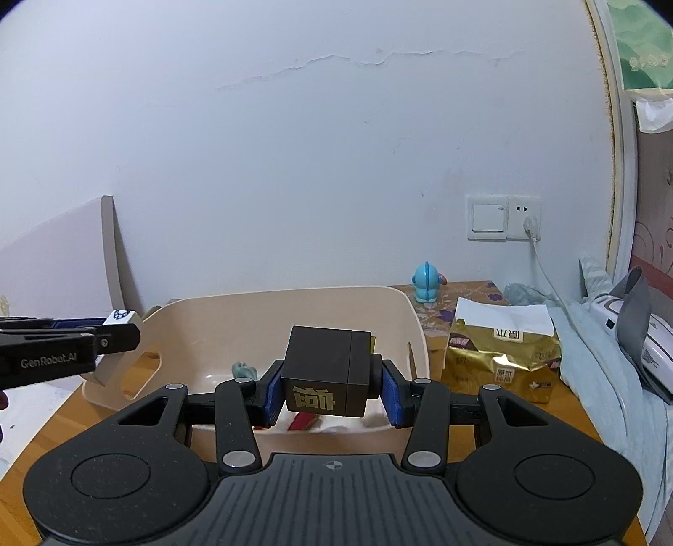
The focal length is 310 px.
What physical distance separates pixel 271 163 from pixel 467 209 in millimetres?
388

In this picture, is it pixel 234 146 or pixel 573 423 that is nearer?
pixel 573 423

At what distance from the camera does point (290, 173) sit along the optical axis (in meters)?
0.561

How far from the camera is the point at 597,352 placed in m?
0.311

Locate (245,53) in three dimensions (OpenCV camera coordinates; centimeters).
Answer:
(-17.2, -47.3, 46.0)

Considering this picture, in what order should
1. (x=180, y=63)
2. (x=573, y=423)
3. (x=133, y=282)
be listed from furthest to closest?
(x=133, y=282)
(x=180, y=63)
(x=573, y=423)

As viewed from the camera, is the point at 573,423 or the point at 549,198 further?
the point at 549,198

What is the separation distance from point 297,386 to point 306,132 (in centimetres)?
52.9

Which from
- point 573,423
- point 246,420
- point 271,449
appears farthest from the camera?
point 573,423

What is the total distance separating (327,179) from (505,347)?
42.8cm

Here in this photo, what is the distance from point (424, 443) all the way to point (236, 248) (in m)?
0.627

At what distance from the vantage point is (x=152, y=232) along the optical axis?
2.081 ft

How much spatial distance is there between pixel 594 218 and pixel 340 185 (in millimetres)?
585

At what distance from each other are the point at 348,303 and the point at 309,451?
0.201m

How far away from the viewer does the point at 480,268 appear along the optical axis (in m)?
0.601

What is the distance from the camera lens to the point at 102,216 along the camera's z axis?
57.6cm

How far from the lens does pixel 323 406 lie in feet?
0.413

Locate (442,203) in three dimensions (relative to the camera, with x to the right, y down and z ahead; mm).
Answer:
(207, -176, 557)

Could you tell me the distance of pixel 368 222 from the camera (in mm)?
588

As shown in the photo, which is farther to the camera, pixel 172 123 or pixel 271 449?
pixel 172 123

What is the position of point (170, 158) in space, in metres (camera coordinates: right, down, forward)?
(-0.349, -0.293, 0.559)

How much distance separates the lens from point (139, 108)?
0.510 m

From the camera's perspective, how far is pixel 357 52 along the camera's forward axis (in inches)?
17.71
